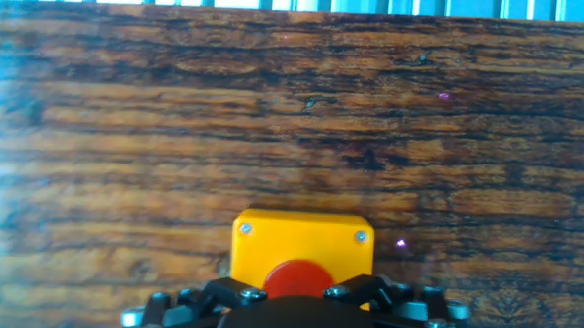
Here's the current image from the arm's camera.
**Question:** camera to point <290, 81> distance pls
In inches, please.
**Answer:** 12.2 inches.

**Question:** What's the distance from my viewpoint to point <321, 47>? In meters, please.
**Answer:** 0.308 meters.

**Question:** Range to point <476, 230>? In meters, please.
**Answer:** 0.310 meters.

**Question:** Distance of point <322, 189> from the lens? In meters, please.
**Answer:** 0.312 meters.

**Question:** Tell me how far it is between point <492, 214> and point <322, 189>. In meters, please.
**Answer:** 0.119 meters.

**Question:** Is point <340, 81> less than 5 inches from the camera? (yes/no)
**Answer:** No.

